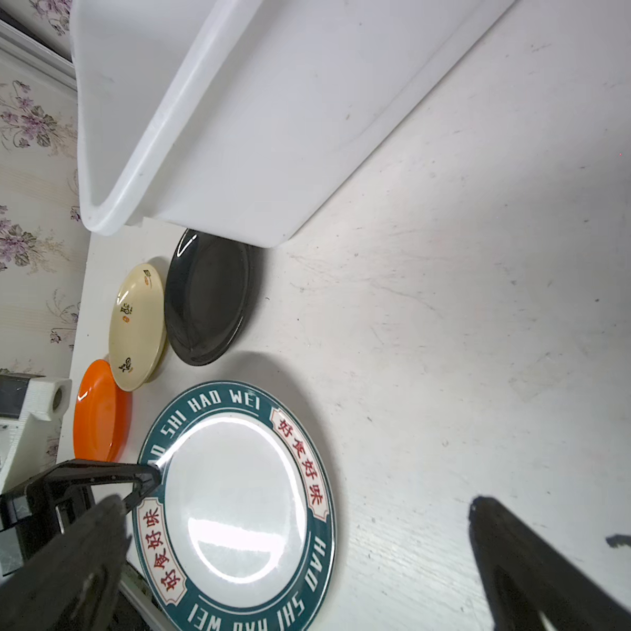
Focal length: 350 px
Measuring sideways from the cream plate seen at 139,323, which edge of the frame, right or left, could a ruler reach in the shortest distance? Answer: left
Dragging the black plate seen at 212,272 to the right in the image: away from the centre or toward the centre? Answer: toward the centre
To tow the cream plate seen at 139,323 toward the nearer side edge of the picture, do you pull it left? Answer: yes
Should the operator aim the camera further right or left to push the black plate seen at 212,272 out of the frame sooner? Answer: right
